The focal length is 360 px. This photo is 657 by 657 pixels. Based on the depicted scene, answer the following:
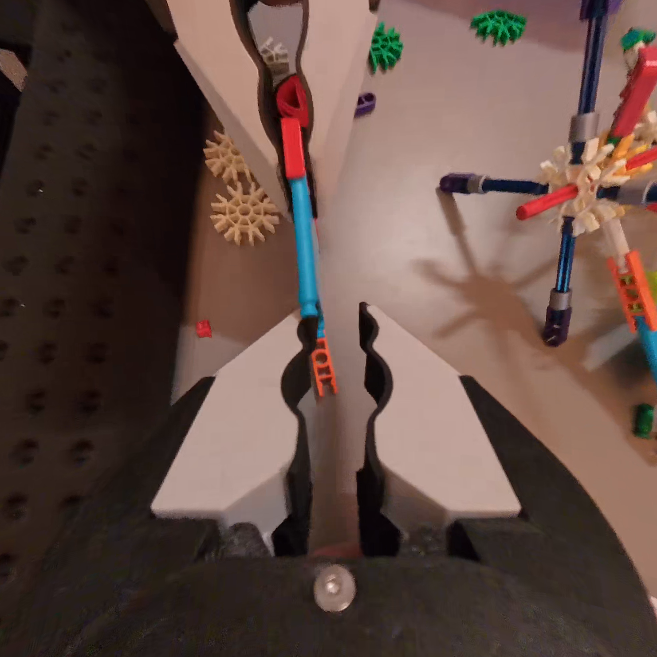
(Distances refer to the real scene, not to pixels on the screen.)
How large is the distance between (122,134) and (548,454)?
9.40 inches

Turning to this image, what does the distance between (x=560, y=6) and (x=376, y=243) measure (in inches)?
9.26

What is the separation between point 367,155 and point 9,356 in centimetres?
21.5

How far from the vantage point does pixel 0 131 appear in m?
0.250

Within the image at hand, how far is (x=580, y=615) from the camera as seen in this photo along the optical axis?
0.156ft

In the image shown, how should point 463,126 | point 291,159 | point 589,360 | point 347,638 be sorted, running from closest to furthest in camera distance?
point 347,638
point 291,159
point 589,360
point 463,126

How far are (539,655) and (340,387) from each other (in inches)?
5.75

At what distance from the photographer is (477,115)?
234 millimetres

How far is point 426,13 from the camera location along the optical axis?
256 millimetres

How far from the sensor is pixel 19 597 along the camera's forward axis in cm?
13.9

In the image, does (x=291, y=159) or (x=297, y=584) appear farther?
(x=291, y=159)

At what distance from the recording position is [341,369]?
18.8 centimetres

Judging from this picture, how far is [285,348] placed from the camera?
0.104 m

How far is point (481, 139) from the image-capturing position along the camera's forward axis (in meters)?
0.229

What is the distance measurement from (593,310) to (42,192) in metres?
0.302

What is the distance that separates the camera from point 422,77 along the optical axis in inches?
9.50

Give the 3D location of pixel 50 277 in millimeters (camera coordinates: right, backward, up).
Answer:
(-133, -177, 24)

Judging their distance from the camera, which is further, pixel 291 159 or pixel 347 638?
pixel 291 159

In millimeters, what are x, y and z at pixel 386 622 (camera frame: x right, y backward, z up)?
(8, -45, -38)

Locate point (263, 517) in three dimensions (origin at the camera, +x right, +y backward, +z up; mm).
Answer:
(-12, -68, -36)

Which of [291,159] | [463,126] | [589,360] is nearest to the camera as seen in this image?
[291,159]

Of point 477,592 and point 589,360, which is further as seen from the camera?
point 589,360

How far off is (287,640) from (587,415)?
0.200 meters
